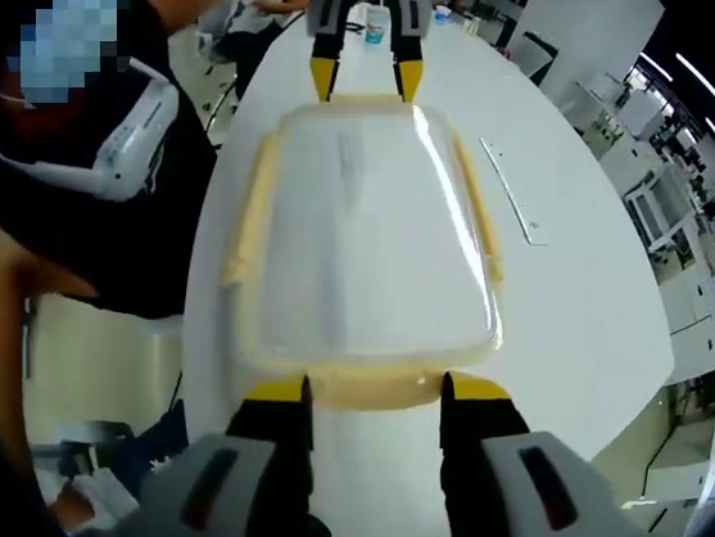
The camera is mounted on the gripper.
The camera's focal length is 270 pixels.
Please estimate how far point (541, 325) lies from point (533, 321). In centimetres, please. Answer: 1.8 centimetres
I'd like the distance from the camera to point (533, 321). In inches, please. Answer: 14.2 inches
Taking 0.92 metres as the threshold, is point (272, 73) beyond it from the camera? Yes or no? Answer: no
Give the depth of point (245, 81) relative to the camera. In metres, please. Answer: 1.341 metres
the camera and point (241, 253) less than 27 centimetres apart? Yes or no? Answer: yes
